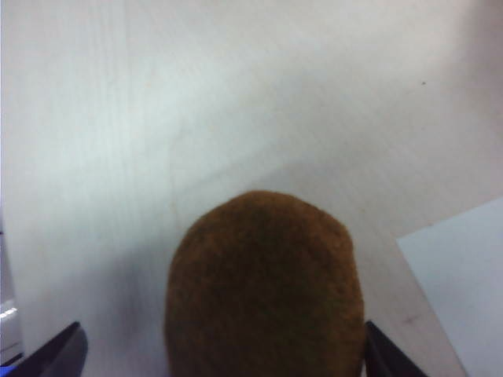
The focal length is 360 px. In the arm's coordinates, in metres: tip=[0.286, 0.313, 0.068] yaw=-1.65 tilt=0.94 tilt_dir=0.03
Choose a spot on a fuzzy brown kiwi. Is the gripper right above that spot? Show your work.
Fuzzy brown kiwi: pixel (264, 302)
Spot straight below the gripper: (222, 326)
Error right in the image: about 0.012 m
Error up in the image: about 0.006 m
Image right, in the arm's axes = (cos(yaw), sin(yaw)) = (cos(-1.65), sin(-1.65)) = (-0.079, -0.997)
Image up, in the arm's axes = (-sin(yaw), cos(yaw)) = (0.997, -0.079)
Move = error right * image right + error up * image up = 0.012 * (-0.079, -0.997) + 0.006 * (0.997, -0.079) = (0.005, -0.012) m
Target = tip + move = (0.286, 0.313) + (0.005, -0.012) = (0.291, 0.301) m
Length of the move = sqrt(0.005^2 + (-0.012)^2) = 0.013 m
Lined up (within 0.02 m)? 0.013 < 0.02, so yes
